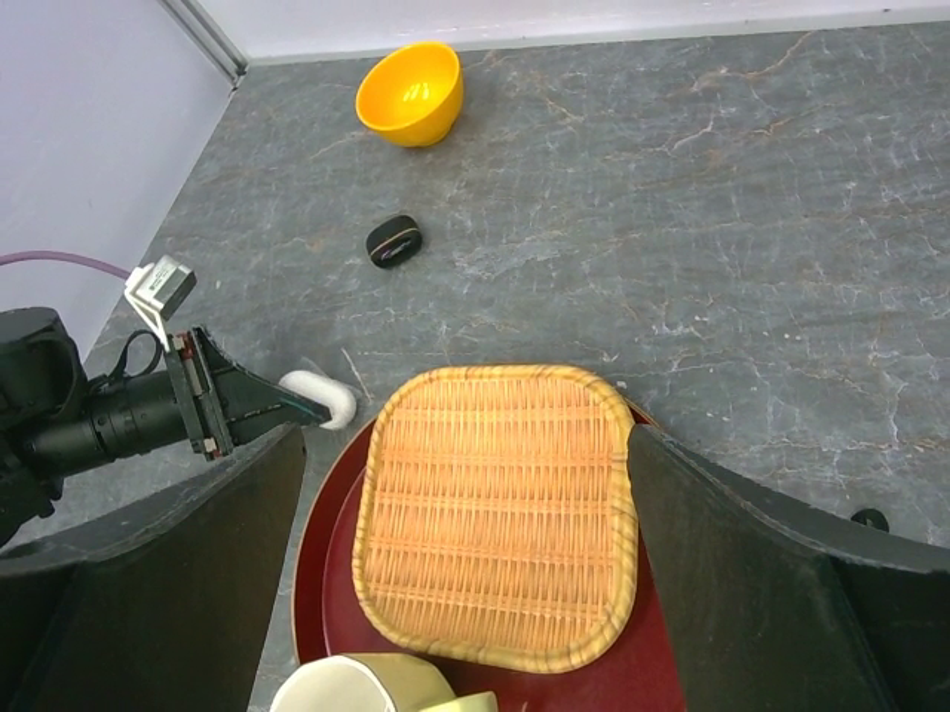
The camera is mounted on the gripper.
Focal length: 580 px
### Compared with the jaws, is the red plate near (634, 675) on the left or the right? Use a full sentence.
The side of the gripper that the red plate is on is the right.

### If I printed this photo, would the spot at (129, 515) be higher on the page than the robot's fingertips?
No.

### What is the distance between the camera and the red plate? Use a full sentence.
In this image, the depth of the red plate is roughly 346 millimeters.

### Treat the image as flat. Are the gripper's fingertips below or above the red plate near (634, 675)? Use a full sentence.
In the image, the gripper's fingertips are above the red plate near (634, 675).

